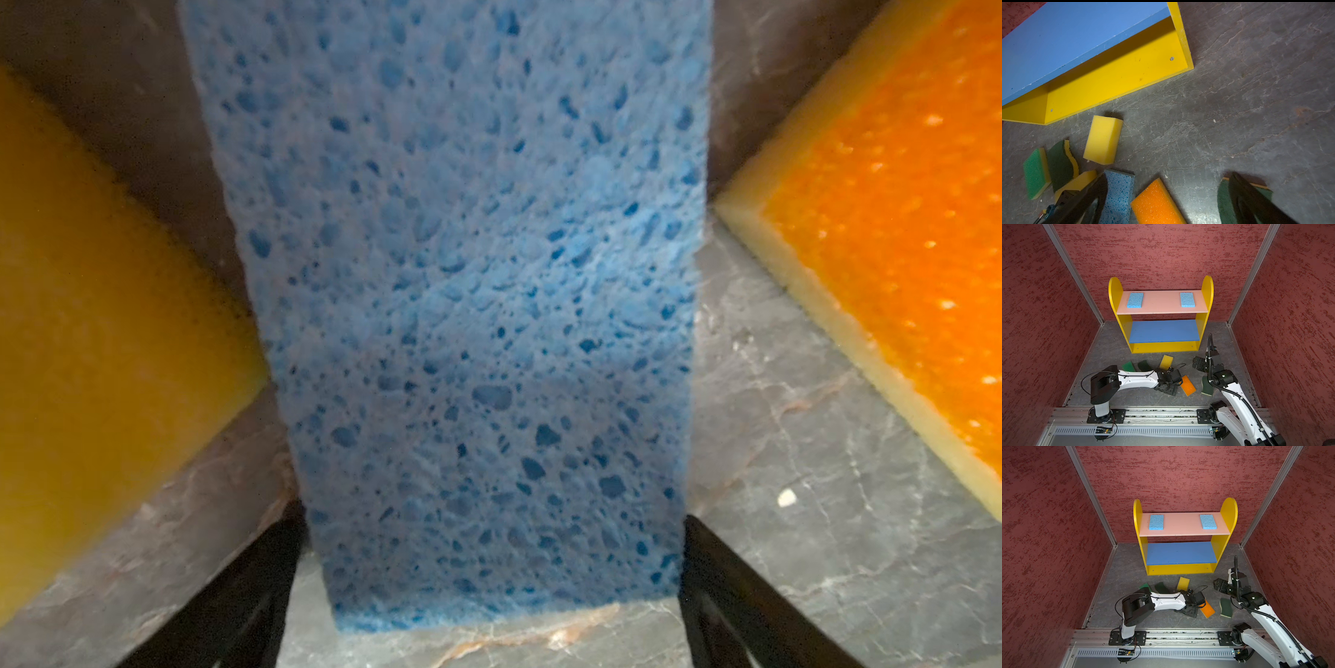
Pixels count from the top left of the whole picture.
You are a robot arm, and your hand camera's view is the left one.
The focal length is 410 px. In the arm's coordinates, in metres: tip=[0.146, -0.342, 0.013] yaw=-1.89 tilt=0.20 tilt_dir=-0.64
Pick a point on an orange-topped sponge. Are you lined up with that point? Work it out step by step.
Orange-topped sponge: at (925, 231)
Spot straight below the gripper: (484, 539)
Gap right in the image ≈ 0.067 m
Gap up in the image ≈ 0.068 m
Image right, in the arm's axes = (cos(yaw), sin(yaw)) = (cos(-1.89), sin(-1.89)) = (-0.314, -0.949)
Image up, in the arm's axes = (-sin(yaw), cos(yaw)) = (0.949, -0.314)
Move = gap right · image right + gap up · image up = 0.067 · (-0.314, -0.949) + 0.068 · (0.949, -0.314) = (0.043, -0.085) m
New position = tip + move = (0.146, -0.342) + (0.043, -0.085) = (0.189, -0.427) m
Distance to move = √(0.043² + (-0.085)²) = 0.095 m
Lined up (within 0.02 m)? 0.095 ≥ 0.02, so no
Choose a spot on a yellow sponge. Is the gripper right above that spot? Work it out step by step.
Yellow sponge: at (34, 325)
Spot straight below the gripper: (484, 539)
Gap right in the image ≈ -0.060 m
Gap up in the image ≈ 0.058 m
Image right, in the arm's axes = (cos(yaw), sin(yaw)) = (cos(-1.89), sin(-1.89)) = (-0.314, -0.949)
Image up, in the arm's axes = (-sin(yaw), cos(yaw)) = (0.949, -0.314)
Move = gap right · image right + gap up · image up = -0.060 · (-0.314, -0.949) + 0.058 · (0.949, -0.314) = (0.074, 0.039) m
New position = tip + move = (0.146, -0.342) + (0.074, 0.039) = (0.220, -0.303) m
Distance to move = √(0.074² + 0.039²) = 0.084 m
Lined up (within 0.02 m)? 0.084 ≥ 0.02, so no
